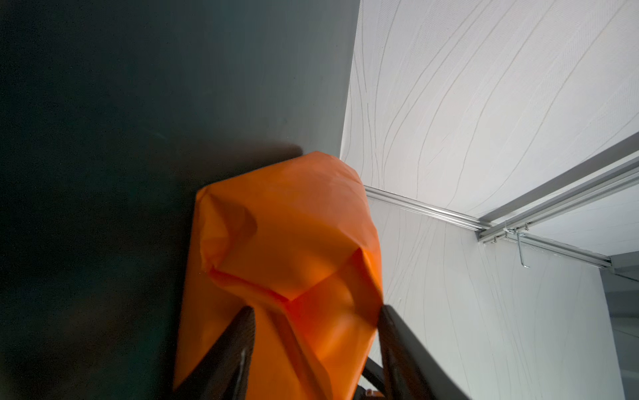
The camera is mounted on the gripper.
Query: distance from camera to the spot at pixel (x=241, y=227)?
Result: 4 inches
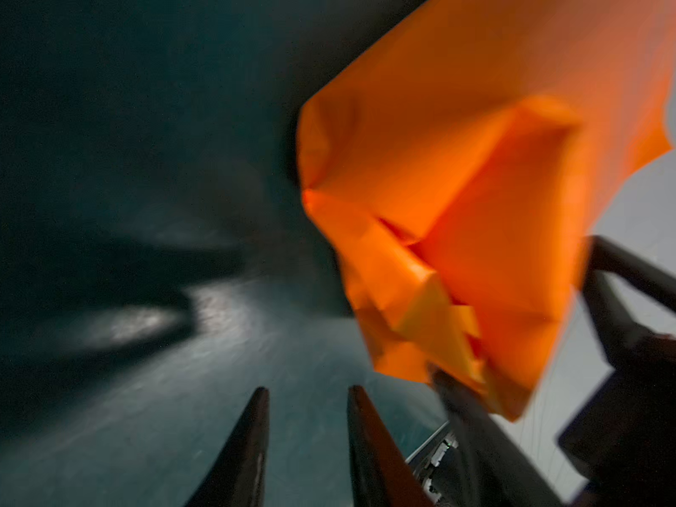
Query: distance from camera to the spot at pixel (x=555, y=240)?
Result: 3 inches
